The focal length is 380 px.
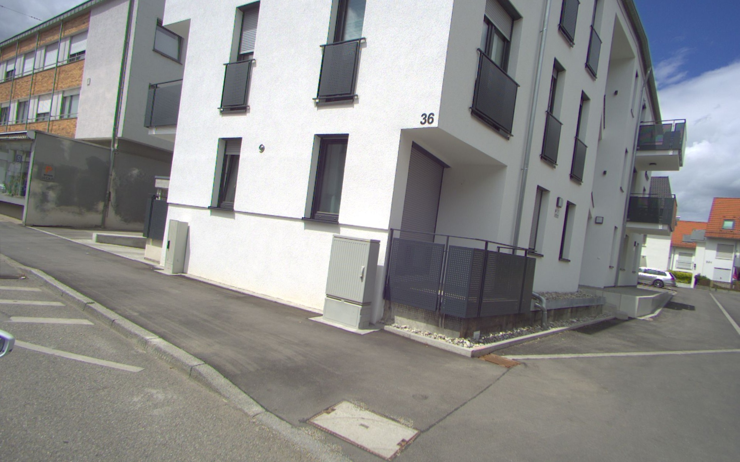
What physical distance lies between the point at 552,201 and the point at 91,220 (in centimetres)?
1728

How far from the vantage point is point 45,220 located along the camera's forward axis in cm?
1446

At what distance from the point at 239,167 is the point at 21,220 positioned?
12.3 meters

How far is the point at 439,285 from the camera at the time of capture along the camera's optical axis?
19.1ft

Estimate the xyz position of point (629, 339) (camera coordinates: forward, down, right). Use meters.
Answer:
(8.24, 2.05, 5.60)

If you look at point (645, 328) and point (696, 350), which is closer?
point (696, 350)

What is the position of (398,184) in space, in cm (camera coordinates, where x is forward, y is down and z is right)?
(637, -91, 45)

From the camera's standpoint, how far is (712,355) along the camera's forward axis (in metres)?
7.74

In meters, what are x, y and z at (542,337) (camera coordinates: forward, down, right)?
(7.15, 1.75, 3.22)

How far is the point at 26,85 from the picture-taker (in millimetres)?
22446

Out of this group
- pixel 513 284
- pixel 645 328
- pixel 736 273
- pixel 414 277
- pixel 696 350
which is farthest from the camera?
pixel 736 273

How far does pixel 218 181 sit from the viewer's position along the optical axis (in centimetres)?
885

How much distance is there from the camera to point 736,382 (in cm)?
582

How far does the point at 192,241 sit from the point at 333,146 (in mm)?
4201

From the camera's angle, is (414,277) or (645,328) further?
(645,328)

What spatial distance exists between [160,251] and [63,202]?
324 inches

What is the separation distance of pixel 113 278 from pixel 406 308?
19.3 feet

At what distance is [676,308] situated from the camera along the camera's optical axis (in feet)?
55.0

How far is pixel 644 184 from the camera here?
19.9m

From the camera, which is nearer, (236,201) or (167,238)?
(236,201)

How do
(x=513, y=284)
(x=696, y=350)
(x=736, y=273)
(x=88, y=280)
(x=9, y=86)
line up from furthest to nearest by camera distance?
1. (x=736, y=273)
2. (x=9, y=86)
3. (x=696, y=350)
4. (x=88, y=280)
5. (x=513, y=284)

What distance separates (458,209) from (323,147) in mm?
3188

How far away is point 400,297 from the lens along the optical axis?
612 centimetres
